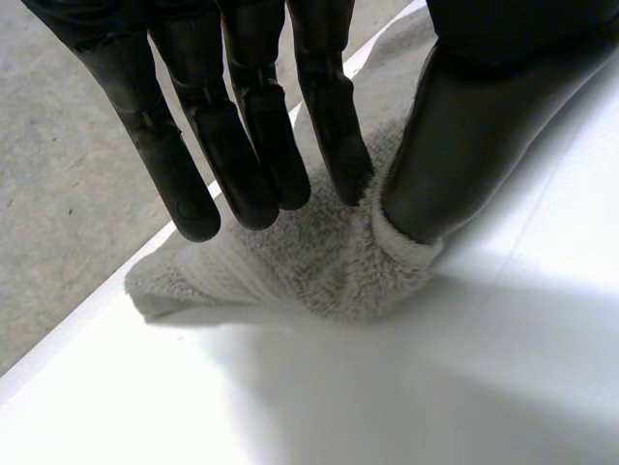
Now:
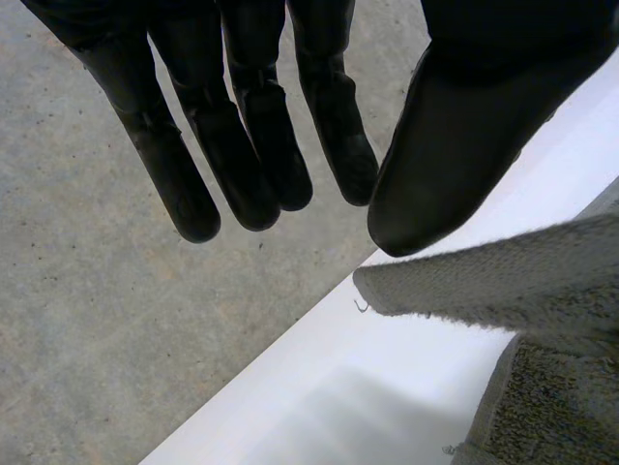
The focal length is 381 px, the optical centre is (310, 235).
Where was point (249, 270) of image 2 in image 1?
[60, 234]
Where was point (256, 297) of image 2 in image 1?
[71, 257]
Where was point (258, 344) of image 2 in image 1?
[78, 295]
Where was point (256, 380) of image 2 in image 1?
[71, 325]
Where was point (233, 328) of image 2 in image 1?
[51, 285]
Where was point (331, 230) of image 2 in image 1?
[140, 192]
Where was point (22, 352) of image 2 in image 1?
out of view
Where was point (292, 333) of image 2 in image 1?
[107, 283]
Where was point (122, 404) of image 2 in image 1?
out of view
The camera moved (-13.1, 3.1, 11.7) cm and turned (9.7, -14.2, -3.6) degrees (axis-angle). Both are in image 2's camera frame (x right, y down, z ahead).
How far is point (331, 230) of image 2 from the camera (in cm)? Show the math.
Same point in image 1: (140, 192)
Lens distortion: small
Without the rotation = (140, 192) rotated by (-9.7, 14.2, 3.6) degrees = (245, 251)
Parallax in x = 245 - 331 = -86 px
Pixels from centre = 245 - 310 = -65 px
Depth = (focal length * move right - pixels from centre * move ahead) / parallax = (381 * (-13.1) - (-65) * 11.7) / (-86) = (-4991.1 - (-760.5)) / (-86) = -4230.6 / (-86) = 49.2 cm
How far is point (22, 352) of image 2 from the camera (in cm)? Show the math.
Same point in image 1: out of view, so can't triangulate
Estimated depth: about 36.8 cm
